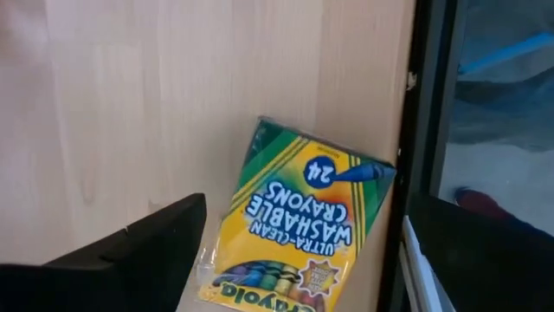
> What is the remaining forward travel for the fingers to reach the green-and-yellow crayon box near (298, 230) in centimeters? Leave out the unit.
2.1
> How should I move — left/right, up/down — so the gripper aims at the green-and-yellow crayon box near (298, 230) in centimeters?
left 0.1 / down 2.4
